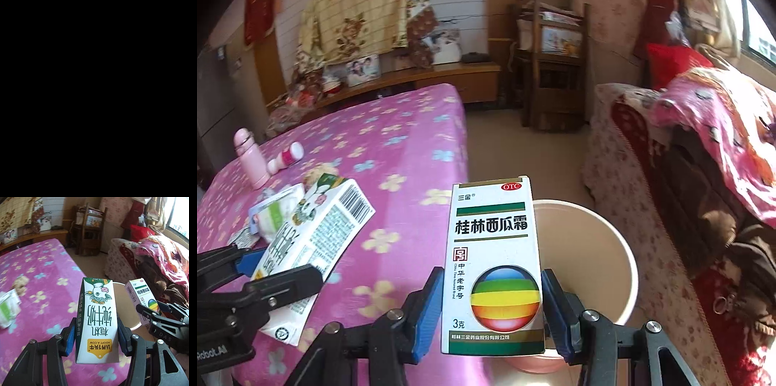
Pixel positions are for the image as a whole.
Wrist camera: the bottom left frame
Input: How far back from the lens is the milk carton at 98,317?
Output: 3.9 inches
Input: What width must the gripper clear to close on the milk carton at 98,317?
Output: 1.9 inches
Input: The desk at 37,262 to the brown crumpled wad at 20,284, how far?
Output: 7.1 inches
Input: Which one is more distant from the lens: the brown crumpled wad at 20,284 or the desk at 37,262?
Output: the desk
